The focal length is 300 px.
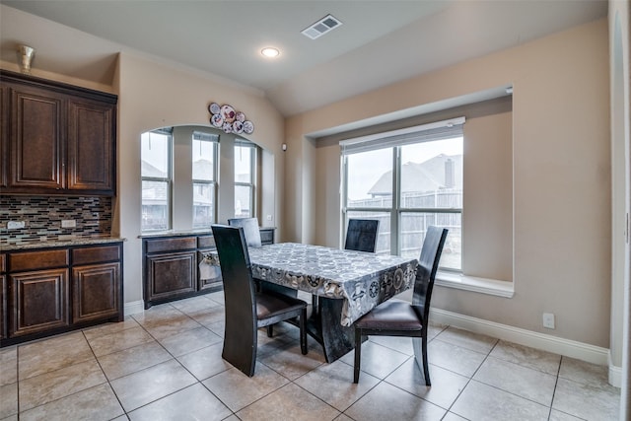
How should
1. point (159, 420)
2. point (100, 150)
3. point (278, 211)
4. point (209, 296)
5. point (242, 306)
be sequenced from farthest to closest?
point (278, 211) > point (209, 296) > point (100, 150) > point (242, 306) > point (159, 420)

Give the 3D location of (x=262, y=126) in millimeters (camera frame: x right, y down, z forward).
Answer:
(-840, -1334, 4742)

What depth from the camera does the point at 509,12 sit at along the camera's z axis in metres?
2.50

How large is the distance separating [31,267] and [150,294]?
1.19 metres

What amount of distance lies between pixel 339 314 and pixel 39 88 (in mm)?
3567

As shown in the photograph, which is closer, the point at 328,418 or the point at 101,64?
the point at 328,418

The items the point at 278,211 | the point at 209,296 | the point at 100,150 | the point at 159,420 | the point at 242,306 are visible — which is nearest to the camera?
the point at 159,420

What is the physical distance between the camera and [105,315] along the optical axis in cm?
312

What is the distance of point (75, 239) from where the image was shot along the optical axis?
3168 millimetres

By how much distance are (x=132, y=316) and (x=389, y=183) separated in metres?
3.55

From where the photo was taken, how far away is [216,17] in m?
2.81

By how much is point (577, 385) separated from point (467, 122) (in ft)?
8.24

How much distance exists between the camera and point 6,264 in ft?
8.48

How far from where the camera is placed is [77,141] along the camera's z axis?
313cm

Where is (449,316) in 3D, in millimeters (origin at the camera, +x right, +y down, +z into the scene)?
(1421, 1133, 3170)

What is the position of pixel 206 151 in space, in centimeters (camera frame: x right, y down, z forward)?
(-170, -92, 464)

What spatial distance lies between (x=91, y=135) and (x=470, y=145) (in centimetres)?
414

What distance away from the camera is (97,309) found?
307cm

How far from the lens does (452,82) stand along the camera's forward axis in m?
3.12

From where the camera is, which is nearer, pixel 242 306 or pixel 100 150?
pixel 242 306

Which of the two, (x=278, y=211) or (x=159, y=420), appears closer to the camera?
(x=159, y=420)

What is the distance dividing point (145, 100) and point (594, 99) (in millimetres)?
4392

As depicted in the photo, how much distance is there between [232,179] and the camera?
4.84 m
